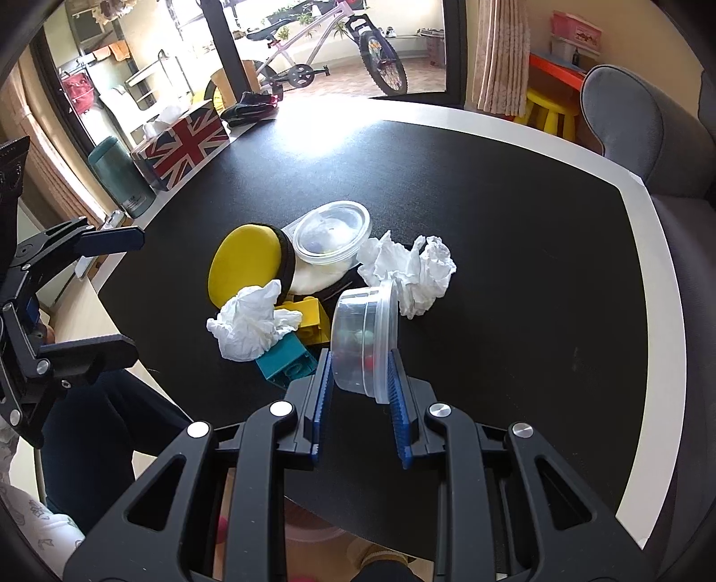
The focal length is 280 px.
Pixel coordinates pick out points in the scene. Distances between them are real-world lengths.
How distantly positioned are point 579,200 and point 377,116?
32.0cm

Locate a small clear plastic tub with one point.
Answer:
(365, 340)

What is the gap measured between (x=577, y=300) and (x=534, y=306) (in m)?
0.047

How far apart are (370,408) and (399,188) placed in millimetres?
212

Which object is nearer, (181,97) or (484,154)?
(484,154)

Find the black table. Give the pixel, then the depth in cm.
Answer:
(515, 269), 19.9 cm

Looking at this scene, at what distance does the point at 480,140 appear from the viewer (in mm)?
305

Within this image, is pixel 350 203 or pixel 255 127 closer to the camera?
pixel 350 203

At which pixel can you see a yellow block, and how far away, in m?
(313, 318), 0.170 m

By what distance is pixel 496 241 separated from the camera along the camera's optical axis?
217 mm

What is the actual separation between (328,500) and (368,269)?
16.1 centimetres

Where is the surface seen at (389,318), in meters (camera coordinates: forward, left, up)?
(0.112, -0.013, -0.011)

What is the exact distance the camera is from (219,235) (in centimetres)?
27.8

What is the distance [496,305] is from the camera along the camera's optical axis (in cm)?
18.6

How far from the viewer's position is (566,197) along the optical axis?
0.766ft

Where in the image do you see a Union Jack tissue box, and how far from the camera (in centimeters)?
[183, 143], 35.8 centimeters

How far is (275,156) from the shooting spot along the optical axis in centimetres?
35.1

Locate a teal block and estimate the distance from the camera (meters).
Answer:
(286, 363), 0.157 meters

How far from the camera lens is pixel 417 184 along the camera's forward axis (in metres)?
0.269

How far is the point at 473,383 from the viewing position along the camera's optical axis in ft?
0.528

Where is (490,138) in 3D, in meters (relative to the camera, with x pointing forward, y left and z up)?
(0.307, -0.184, 0.211)

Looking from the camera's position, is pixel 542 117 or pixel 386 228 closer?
pixel 386 228
